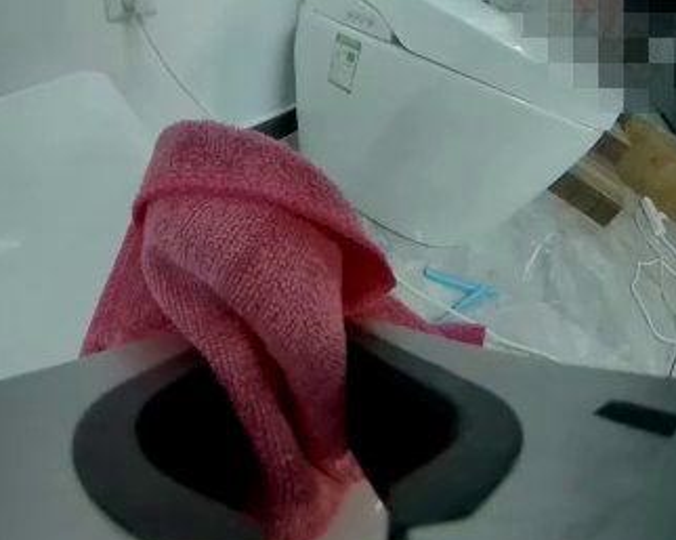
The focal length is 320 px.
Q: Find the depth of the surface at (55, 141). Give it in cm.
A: 13.6 cm
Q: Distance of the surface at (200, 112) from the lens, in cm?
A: 57.6 cm
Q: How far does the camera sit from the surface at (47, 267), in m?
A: 0.114 m
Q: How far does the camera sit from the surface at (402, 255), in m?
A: 0.743 m
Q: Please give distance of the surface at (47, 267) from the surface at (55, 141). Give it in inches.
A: 3.4 in
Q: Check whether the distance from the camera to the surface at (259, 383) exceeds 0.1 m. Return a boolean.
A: false
